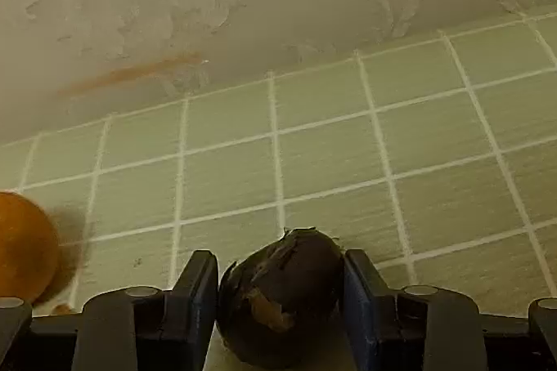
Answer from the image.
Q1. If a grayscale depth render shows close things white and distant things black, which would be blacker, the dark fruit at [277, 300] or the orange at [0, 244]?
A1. the orange

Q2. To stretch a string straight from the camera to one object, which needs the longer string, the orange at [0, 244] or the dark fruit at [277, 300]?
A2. the orange

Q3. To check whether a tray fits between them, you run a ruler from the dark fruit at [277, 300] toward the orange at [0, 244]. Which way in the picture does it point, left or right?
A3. left

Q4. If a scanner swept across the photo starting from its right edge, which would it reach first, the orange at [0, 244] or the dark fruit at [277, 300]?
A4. the dark fruit

